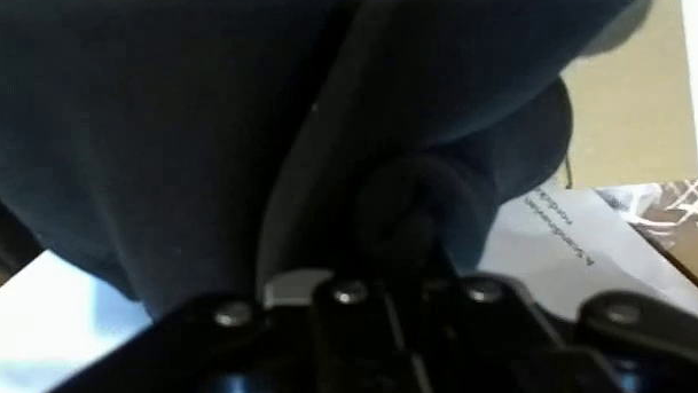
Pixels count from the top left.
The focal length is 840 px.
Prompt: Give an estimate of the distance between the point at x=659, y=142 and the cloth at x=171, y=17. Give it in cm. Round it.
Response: approx. 26 centimetres

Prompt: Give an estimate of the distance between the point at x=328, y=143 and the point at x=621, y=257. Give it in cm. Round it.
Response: approx. 26 centimetres

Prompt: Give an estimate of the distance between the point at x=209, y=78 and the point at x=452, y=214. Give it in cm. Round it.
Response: approx. 5 centimetres

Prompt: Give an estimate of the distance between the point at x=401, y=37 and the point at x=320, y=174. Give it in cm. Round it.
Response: approx. 3 centimetres

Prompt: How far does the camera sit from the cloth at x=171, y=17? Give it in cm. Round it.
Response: approx. 15 centimetres

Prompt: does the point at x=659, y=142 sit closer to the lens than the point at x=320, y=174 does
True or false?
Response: false

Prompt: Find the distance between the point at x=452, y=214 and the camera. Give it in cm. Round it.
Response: approx. 16 centimetres

